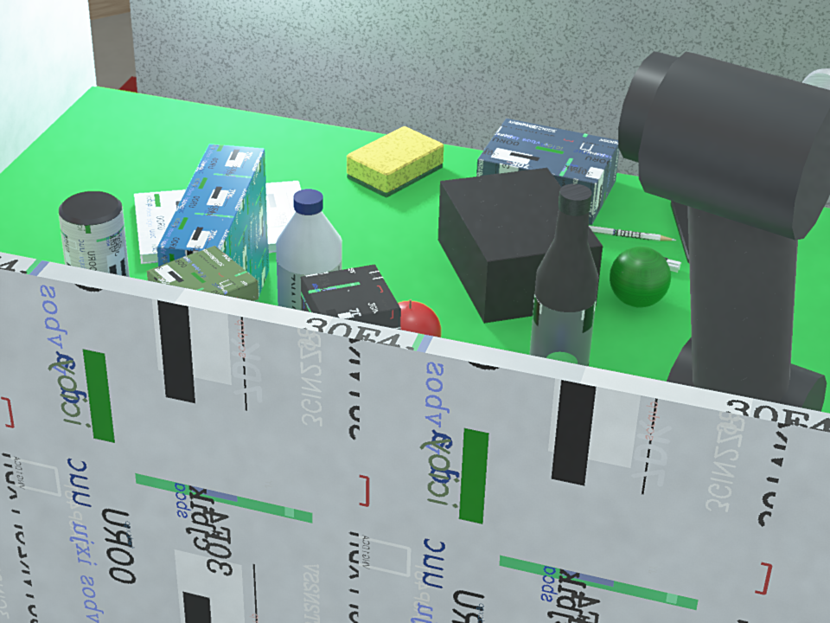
1. distance camera the pencil at (629, 234)
1.79 m.
2. Estimate how far from the lens the box at (501, 237) is.
1.64 m.
3. For this image, determine the depth of the can at (94, 232).
1.58 m.
4. Compute the norm of the vector from the box at (501, 237) to the ball at (640, 277).
0.15 m.
5. is the point at (488, 240) further away than 3 m from cam
Nope.
6. Between the point at (671, 204) and the point at (141, 414), which is nearer the lens?
The point at (141, 414).
7. Which sits further from the lens, the ball at (640, 277) or the point at (695, 42)?
The point at (695, 42).
8. Tell me the distance from the viewpoint to the point at (797, 290).
1.72 m.
